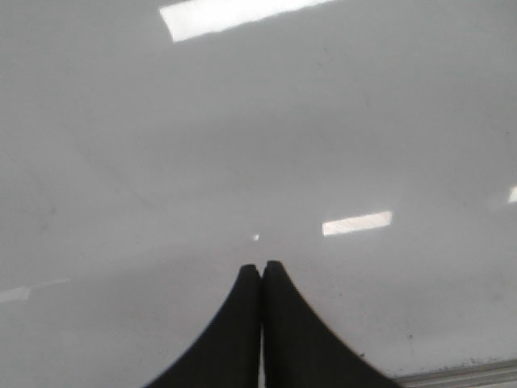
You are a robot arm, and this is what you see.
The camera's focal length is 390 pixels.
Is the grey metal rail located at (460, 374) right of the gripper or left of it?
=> It's right for the grey metal rail located at (460, 374).
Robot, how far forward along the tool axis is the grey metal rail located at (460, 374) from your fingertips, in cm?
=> The grey metal rail located at (460, 374): 3.8 cm.
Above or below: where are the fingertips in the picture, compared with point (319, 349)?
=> The fingertips appear above point (319, 349) in the picture.
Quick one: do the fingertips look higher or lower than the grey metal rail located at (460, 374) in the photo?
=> In the photo, the fingertips appear higher than the grey metal rail located at (460, 374).
